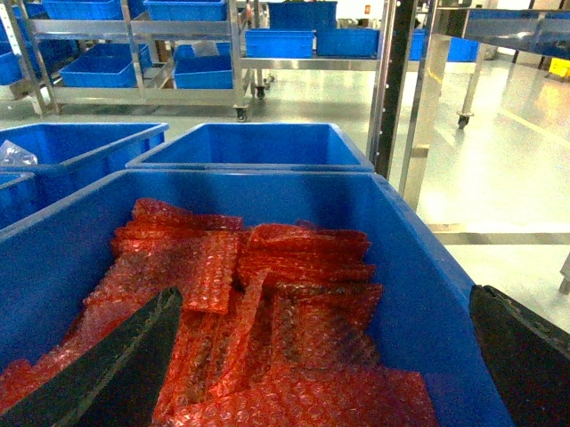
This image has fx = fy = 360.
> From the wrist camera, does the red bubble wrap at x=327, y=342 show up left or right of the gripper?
Right, that's it.
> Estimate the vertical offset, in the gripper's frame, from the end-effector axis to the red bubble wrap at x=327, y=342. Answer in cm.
Move the gripper 18.6 centimeters down.
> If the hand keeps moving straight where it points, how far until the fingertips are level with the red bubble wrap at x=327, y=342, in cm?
Estimated 14.8 centimeters.
